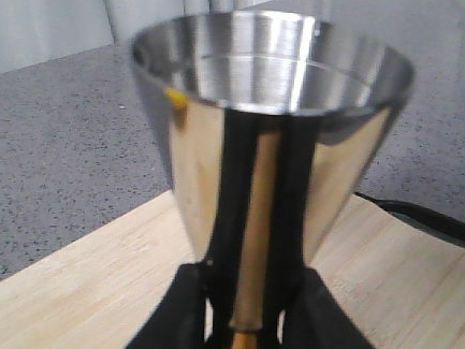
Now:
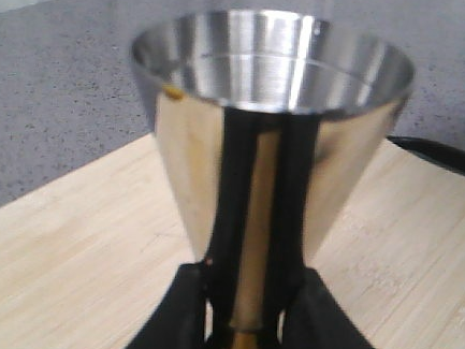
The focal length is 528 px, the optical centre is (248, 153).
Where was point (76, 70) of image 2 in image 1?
[86, 129]
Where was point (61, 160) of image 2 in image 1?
[73, 220]
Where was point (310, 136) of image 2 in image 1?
moved
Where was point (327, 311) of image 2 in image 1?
on the gripper
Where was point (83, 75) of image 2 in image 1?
[92, 135]
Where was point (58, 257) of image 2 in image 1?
[74, 319]
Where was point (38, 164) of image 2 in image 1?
[52, 225]
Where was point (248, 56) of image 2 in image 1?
moved
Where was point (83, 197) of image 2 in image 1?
[95, 260]
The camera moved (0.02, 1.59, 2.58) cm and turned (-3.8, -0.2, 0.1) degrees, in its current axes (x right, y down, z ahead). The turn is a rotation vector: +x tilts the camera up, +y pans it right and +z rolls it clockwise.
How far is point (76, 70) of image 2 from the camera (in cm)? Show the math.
Same point in image 1: (86, 129)
Lens distortion: small
Without the rotation = (86, 129) rotated by (3.8, 0.2, -0.1) degrees = (87, 94)
Parallax in y = 94 − 70 = 24 px
Pixels from centre = 94 − 153 = -59 px
Depth = (focal length × move down − pixels from centre × move ahead) ÷ parallax = (528 × 1.59 − (-59) × 2.58) ÷ 24 = (839.52 − (-152.22)) ÷ 24 = 991.74 ÷ 24 = 41.3 cm
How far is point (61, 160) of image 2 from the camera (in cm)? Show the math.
Same point in image 1: (73, 220)
Lens distortion: small
Without the rotation = (73, 220) rotated by (3.8, 0.2, -0.1) degrees = (76, 185)
Parallax in y = 185 − 160 = 25 px
Pixels from centre = 185 − 153 = 32 px
Depth = (focal length × move down − pixels from centre × move ahead) ÷ parallax = (528 × 1.59 − 32 × 2.58) ÷ 25 = (839.52 − 82.56) ÷ 25 = 756.96 ÷ 25 = 30.3 cm
